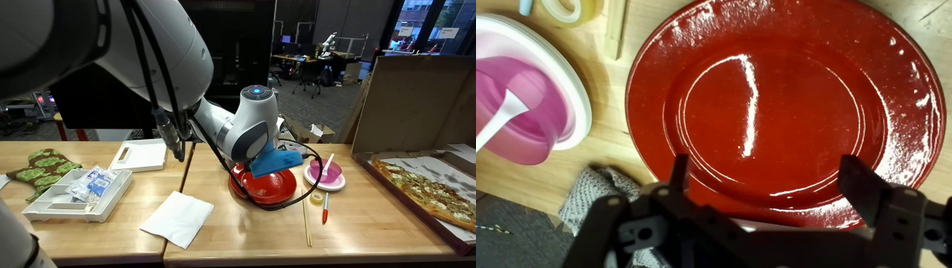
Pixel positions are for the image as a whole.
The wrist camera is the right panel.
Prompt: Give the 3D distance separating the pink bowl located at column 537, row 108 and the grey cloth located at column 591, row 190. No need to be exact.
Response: Close to 13 cm.

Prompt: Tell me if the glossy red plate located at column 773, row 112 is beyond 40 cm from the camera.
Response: no

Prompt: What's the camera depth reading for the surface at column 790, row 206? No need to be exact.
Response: That's 28 cm.

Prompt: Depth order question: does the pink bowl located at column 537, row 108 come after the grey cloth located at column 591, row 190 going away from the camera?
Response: no

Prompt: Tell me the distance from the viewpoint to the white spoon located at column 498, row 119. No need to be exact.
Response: Close to 28 cm.

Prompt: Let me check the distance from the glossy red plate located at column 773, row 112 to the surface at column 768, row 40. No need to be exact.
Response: Roughly 6 cm.

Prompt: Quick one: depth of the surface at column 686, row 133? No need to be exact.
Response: The surface at column 686, row 133 sits about 28 cm away.

